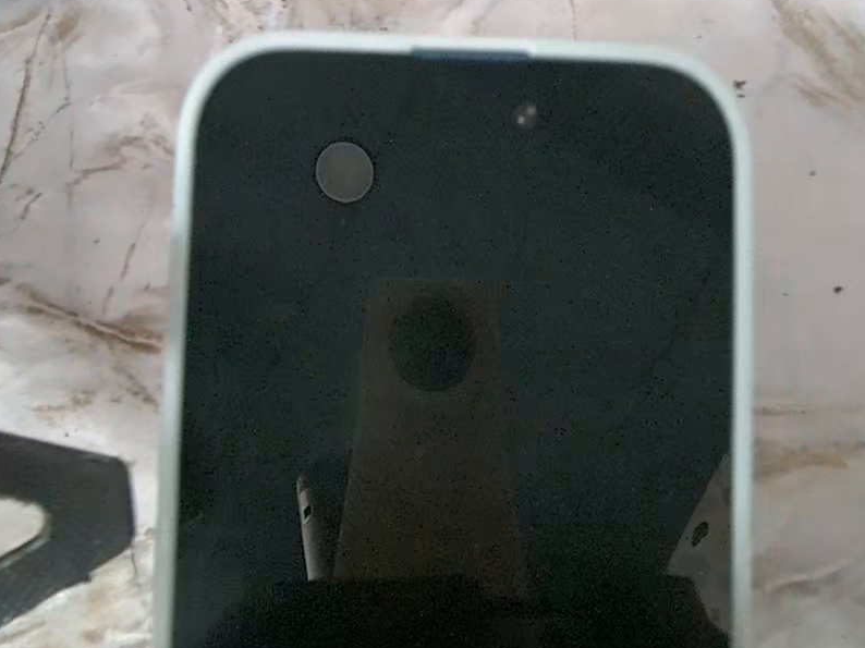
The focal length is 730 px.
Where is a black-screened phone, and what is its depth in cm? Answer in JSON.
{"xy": [455, 447], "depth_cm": 9.1}
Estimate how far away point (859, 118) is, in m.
0.225
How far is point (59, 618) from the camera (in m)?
0.217
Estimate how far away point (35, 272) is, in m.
0.251
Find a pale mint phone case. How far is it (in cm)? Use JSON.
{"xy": [174, 347], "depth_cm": 9.0}
